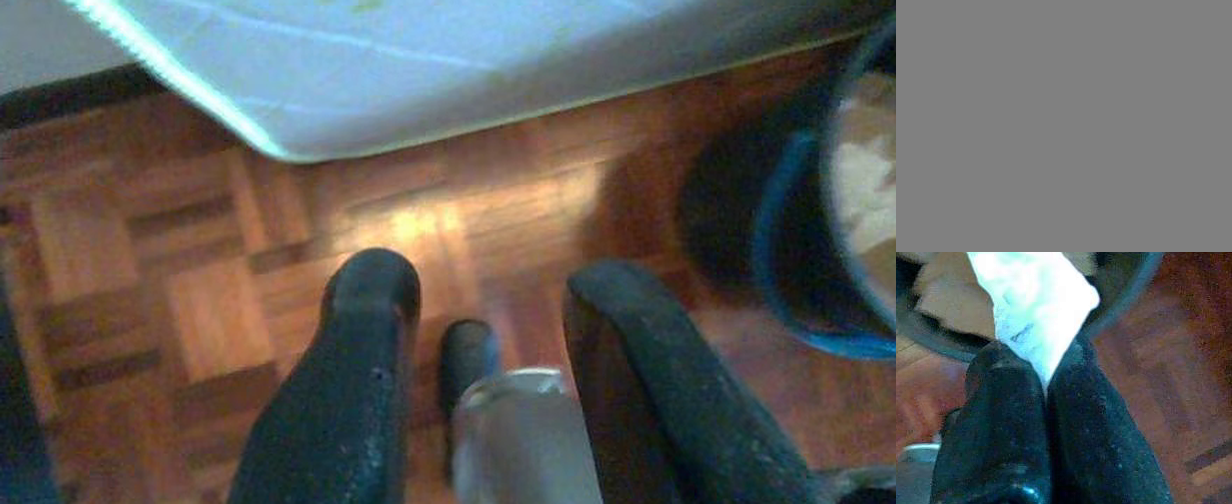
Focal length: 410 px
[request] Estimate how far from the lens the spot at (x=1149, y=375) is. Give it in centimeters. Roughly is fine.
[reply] 65 cm.
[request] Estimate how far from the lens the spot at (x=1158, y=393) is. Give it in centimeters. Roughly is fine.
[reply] 66 cm.
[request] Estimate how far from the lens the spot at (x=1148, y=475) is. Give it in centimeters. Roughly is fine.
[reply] 6 cm.
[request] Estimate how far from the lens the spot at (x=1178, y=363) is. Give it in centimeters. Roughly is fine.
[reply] 66 cm.
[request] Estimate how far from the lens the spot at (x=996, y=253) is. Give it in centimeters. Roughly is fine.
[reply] 9 cm.
